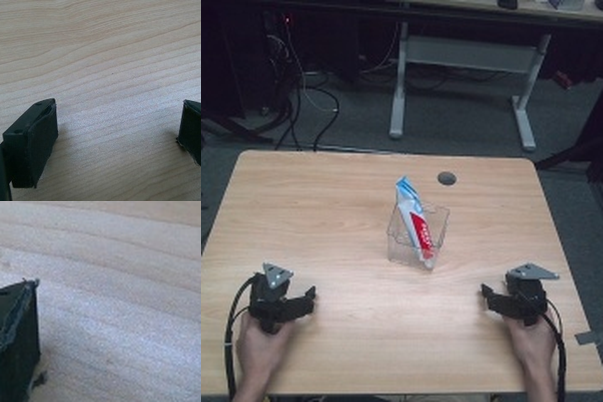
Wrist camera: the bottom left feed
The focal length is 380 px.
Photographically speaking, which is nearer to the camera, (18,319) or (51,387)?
(18,319)

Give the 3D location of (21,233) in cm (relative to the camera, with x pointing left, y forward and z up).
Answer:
(2.7, 13.0, 2.3)

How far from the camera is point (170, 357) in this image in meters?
0.108

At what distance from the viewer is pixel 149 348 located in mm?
110

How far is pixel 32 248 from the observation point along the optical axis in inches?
5.00

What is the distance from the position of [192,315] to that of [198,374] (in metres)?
0.018

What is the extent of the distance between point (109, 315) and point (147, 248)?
28 millimetres

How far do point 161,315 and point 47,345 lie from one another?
0.035 meters

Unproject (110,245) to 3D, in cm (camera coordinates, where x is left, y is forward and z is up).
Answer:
(-0.4, 12.7, 1.9)

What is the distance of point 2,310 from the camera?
79 mm

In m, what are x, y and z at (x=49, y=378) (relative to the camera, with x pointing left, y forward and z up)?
(0.014, 0.106, -0.021)

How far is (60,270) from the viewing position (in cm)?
12.3

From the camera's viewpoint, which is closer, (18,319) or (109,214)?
(18,319)

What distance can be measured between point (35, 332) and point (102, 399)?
26mm

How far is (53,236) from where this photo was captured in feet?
0.424

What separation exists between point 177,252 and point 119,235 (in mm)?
20

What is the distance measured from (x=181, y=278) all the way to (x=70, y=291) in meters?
0.035

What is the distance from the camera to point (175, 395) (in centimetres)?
10.3

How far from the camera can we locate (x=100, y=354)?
0.110 m

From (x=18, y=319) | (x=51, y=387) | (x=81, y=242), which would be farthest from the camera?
(x=81, y=242)

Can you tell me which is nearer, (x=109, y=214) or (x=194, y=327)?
(x=194, y=327)

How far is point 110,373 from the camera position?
0.107m

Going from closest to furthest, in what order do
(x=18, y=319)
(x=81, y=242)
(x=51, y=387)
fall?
1. (x=18, y=319)
2. (x=51, y=387)
3. (x=81, y=242)
